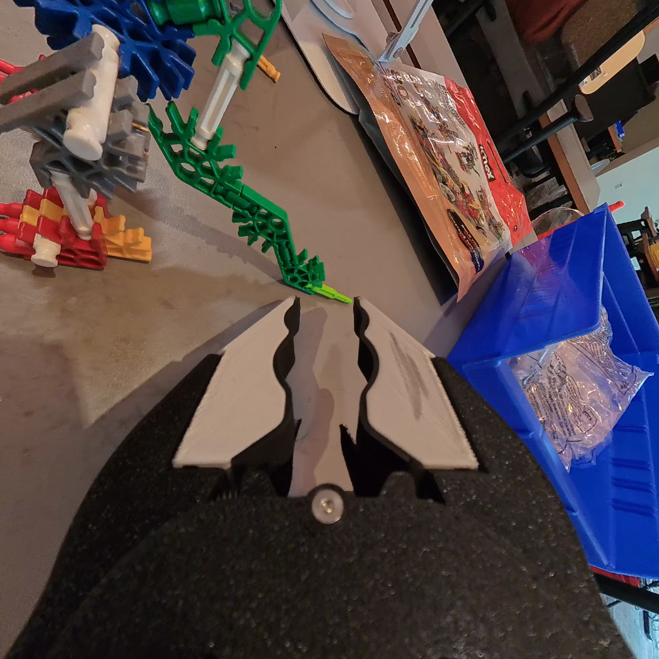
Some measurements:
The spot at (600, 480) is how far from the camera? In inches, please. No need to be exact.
Close to 10 inches.
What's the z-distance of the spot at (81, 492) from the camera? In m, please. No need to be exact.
That's 0.09 metres.
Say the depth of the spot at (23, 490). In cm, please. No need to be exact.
9 centimetres.
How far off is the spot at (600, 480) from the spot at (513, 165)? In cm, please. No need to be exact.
Around 223 centimetres, point to point.
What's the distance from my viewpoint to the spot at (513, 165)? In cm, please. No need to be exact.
Around 184 centimetres.
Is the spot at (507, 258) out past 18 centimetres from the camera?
yes
